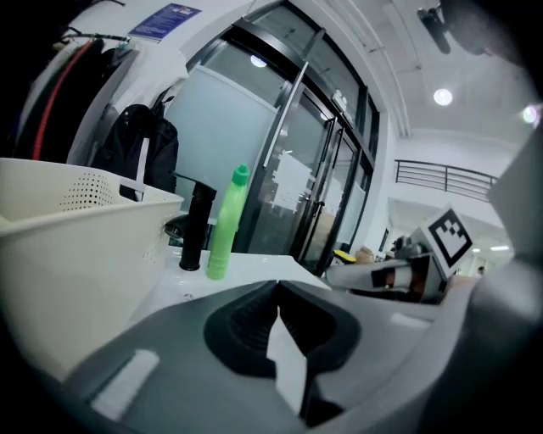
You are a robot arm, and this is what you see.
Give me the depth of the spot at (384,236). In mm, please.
4235

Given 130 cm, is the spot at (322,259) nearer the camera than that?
no

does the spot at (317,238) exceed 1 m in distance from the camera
yes

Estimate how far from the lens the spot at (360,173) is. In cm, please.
242.2

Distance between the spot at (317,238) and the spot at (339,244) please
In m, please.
0.972

